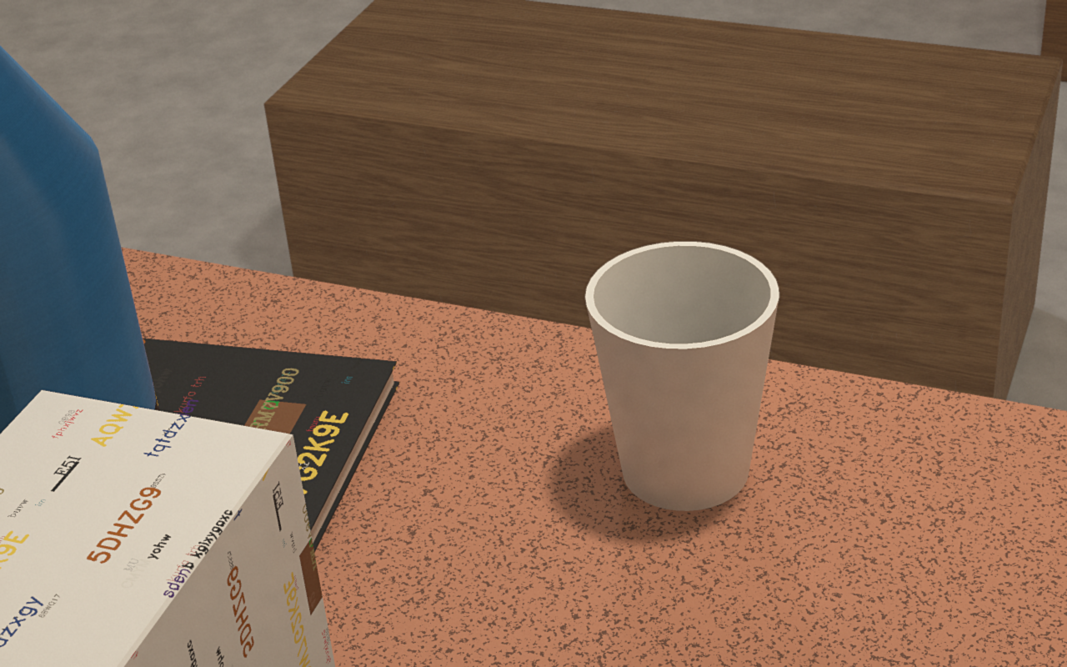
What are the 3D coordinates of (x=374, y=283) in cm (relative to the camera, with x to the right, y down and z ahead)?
(-18.1, -5.6, 201.3)

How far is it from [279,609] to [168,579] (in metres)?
0.049

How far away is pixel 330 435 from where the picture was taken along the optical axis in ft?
2.365

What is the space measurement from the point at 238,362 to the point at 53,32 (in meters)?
2.276

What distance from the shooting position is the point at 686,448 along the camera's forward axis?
0.663 metres

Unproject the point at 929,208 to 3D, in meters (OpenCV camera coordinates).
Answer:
(0.377, -0.119, 1.689)

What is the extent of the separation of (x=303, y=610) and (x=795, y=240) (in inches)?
54.99

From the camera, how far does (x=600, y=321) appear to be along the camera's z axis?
25.45 inches

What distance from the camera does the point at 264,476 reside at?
0.386 m

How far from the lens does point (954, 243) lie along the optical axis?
1700 millimetres

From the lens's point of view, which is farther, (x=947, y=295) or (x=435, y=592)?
(x=947, y=295)

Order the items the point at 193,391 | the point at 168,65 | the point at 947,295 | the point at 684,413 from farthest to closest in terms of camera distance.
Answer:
1. the point at 168,65
2. the point at 947,295
3. the point at 193,391
4. the point at 684,413

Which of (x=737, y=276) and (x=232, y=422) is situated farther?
(x=232, y=422)

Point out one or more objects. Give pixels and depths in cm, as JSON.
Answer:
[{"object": "cup", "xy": [683, 388], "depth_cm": 64.2}]

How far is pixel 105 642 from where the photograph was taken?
13.57 inches

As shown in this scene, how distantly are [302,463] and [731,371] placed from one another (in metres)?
0.181

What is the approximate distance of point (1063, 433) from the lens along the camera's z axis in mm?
710

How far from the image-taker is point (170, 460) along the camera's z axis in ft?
1.281
